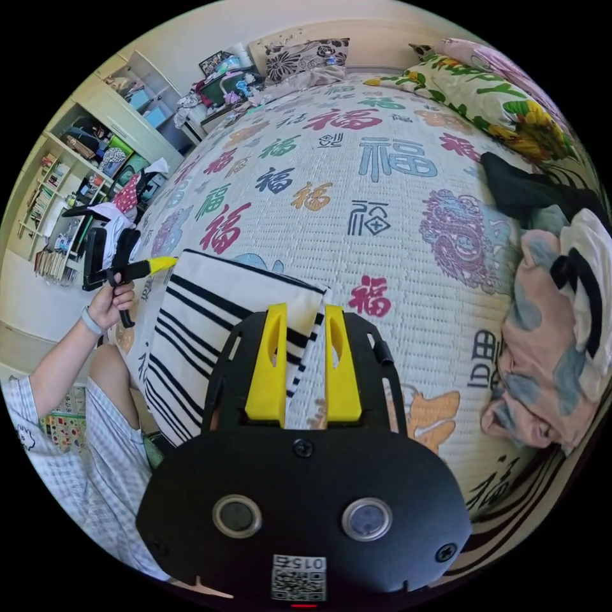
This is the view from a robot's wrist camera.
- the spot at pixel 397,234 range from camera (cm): 21.3
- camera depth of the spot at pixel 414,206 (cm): 21.5
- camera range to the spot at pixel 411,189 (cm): 22.2
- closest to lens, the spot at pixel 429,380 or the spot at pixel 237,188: spot at pixel 429,380
